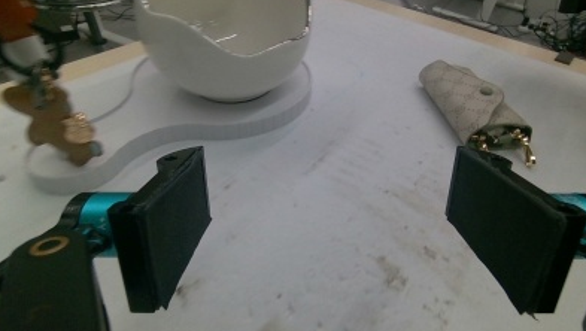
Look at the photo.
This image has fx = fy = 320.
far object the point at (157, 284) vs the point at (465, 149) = point at (465, 149)
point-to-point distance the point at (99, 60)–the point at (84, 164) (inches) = 7.7
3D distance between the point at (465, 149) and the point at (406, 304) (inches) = 4.4
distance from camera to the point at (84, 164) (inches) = 8.5
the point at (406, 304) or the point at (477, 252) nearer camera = point at (477, 252)
